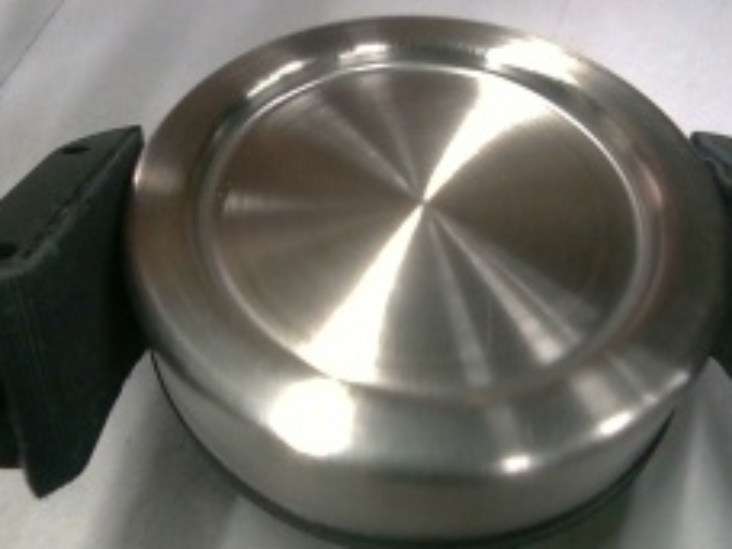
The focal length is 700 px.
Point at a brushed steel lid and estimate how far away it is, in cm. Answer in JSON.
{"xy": [386, 399], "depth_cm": 7.1}
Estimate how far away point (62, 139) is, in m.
0.119
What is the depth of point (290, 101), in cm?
9.4
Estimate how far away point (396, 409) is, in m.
0.070
